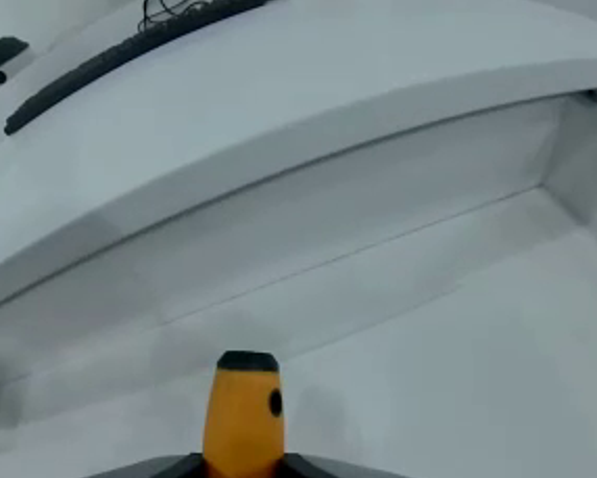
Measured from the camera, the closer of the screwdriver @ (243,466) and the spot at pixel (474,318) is the screwdriver @ (243,466).
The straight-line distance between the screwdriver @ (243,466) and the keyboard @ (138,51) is 507 mm.
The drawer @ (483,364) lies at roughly 145 mm from the camera.
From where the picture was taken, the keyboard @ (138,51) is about 393 mm away.
